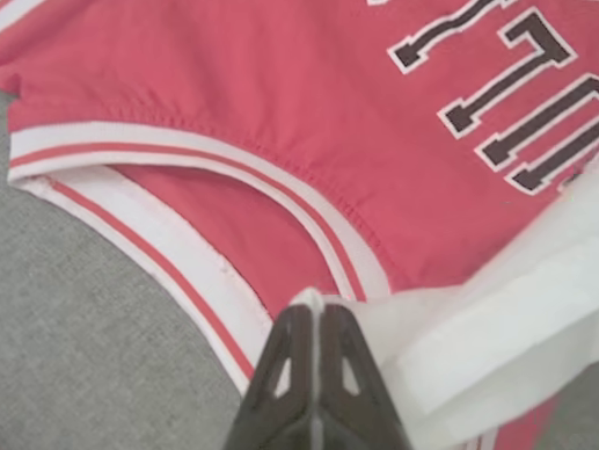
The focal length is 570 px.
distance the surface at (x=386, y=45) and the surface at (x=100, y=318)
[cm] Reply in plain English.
Somewhere around 14.3 cm.
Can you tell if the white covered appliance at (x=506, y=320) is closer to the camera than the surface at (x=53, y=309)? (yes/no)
I can't find the white covered appliance in this picture.
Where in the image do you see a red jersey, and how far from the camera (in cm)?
(x=269, y=28), 22.1 cm
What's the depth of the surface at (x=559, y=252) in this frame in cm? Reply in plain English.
About 10.8 cm.
